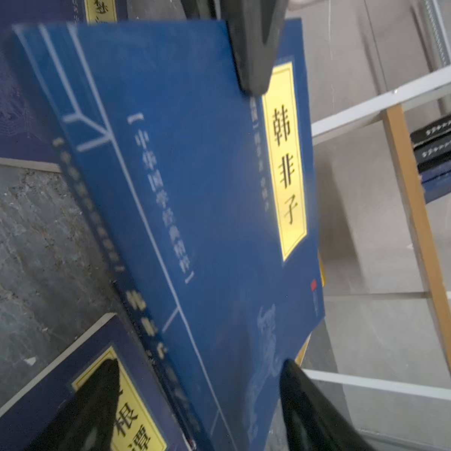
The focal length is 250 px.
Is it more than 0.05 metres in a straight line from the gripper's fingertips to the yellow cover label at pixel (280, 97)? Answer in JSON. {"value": true}
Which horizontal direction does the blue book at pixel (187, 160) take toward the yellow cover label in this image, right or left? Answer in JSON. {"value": "right"}
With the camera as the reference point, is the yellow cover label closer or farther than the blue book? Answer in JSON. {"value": "farther"}
